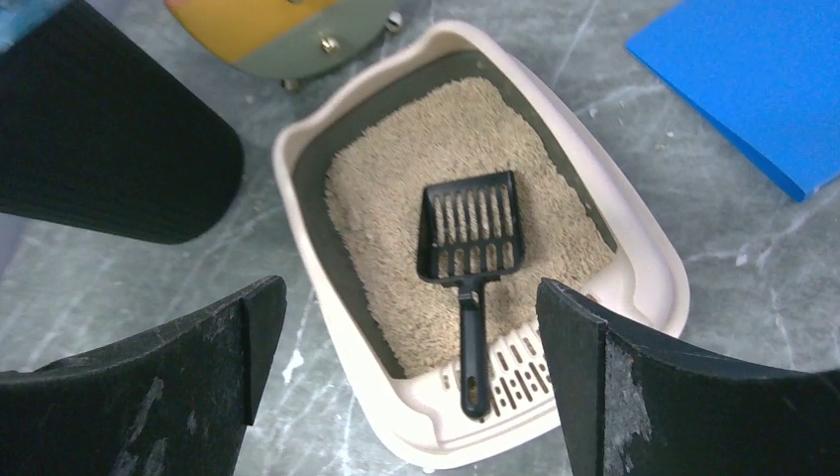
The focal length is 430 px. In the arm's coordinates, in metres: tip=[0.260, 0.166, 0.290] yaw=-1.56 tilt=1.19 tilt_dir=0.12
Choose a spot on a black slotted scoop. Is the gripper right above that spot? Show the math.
Black slotted scoop: at (471, 247)
Where the gripper would land: (494, 336)
Gap right in the image: about -0.024 m
Gap up in the image: about 0.089 m
Image right, in the arm's axes = (cos(yaw), sin(yaw)) = (cos(-1.56), sin(-1.56)) = (0.011, -1.000)
Image up, in the arm's axes = (-sin(yaw), cos(yaw)) = (1.000, 0.011)
Move = gap right * image right + gap up * image up = -0.024 * (0.011, -1.000) + 0.089 * (1.000, 0.011) = (0.089, 0.025) m
Target = tip + move = (0.260, 0.166) + (0.089, 0.025) = (0.349, 0.191) m
Length of the move = sqrt(0.089^2 + 0.025^2) = 0.092 m
Lined up (within 0.02 m)? 0.092 >= 0.02, so no
